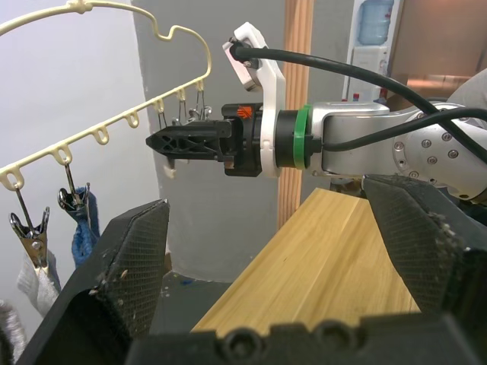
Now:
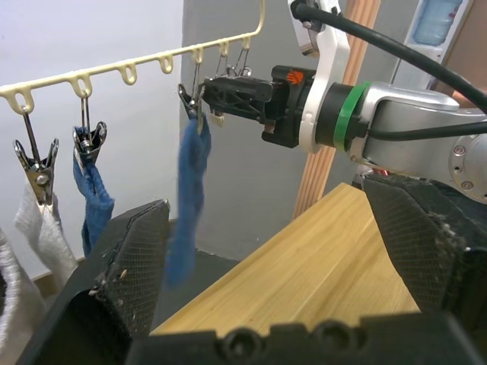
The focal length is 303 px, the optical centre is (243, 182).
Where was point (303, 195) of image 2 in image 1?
[283, 207]
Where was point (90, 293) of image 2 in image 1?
on the gripper
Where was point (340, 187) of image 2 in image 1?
[315, 192]
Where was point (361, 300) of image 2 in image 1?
[351, 294]
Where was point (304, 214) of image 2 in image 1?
[286, 225]
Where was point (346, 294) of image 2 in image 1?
[336, 291]
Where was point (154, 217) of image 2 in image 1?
on the gripper
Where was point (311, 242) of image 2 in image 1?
[297, 250]
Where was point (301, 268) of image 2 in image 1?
[291, 276]
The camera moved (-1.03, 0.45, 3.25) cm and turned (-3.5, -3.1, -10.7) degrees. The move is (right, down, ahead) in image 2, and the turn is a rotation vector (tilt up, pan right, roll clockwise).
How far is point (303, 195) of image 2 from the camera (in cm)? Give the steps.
Match in image 1: (283, 207)
Lens distortion: small
With the camera's turn undone = (283, 207) rotated by (3.5, 3.1, 10.7) degrees = (296, 197)
Parallax in x = 296 − 303 = -7 px, too small to triangulate
Depth by eye ≈ 63.0 cm
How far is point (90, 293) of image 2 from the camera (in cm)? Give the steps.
Match in image 1: it moves with the camera, so can't triangulate
Depth by eye ≈ 6.0 cm
